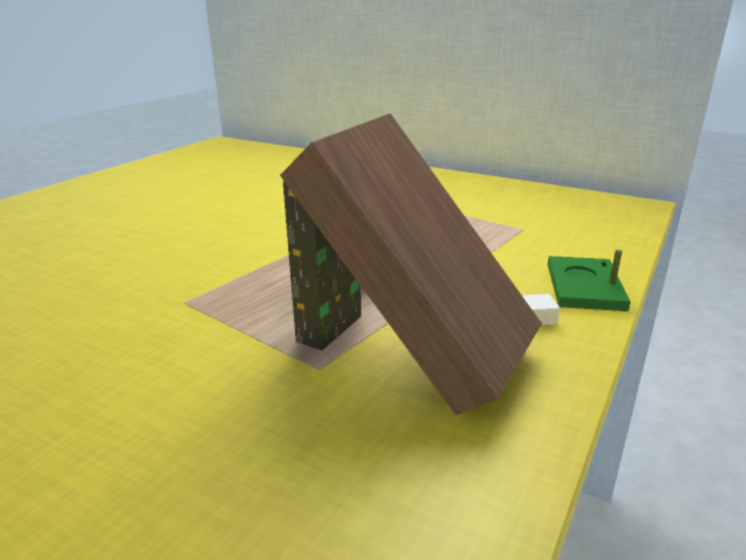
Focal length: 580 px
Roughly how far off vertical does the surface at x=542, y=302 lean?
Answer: 89 degrees
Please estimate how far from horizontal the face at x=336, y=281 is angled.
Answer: 90 degrees
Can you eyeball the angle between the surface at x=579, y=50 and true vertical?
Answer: 0 degrees
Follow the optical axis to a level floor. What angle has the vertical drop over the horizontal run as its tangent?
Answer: 27 degrees
